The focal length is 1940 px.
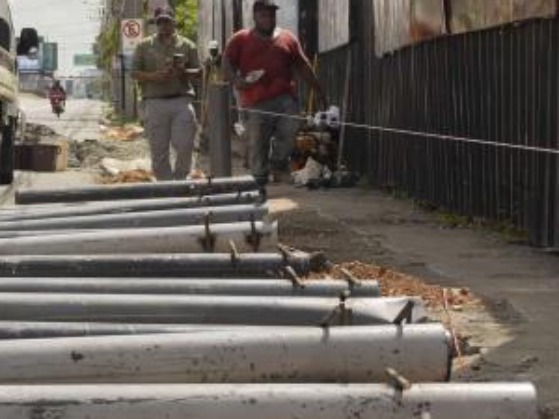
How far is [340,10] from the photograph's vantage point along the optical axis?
758 inches

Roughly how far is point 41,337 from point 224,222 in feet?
12.6

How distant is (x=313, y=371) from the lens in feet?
19.1

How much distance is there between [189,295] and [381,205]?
8698 millimetres

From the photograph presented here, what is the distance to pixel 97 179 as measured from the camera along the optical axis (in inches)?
862

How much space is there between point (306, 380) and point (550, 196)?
5357 millimetres

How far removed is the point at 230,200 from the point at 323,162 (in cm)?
763

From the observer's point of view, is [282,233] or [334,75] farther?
[334,75]

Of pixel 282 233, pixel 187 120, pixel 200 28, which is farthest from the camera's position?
pixel 200 28

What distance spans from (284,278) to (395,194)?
8.37 metres

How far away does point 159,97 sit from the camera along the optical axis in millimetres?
17157

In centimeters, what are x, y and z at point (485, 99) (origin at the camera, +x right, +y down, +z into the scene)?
(131, -71, 1261)

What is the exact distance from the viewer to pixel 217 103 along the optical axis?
16217mm

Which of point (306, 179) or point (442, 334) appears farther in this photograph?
point (306, 179)

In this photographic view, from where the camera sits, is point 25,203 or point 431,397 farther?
point 25,203

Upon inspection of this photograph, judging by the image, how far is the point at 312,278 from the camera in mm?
8577

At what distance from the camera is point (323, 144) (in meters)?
18.9

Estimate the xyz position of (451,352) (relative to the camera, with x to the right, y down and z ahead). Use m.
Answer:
(0.52, 0.44, 6.00)

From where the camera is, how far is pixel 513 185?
12.0 m

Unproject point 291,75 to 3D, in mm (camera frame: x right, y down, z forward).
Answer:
(104, -1163, 16908)

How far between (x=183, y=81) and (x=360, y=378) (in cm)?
1144

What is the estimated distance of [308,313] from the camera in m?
6.59

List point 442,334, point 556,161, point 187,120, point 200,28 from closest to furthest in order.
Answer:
point 442,334 → point 556,161 → point 187,120 → point 200,28
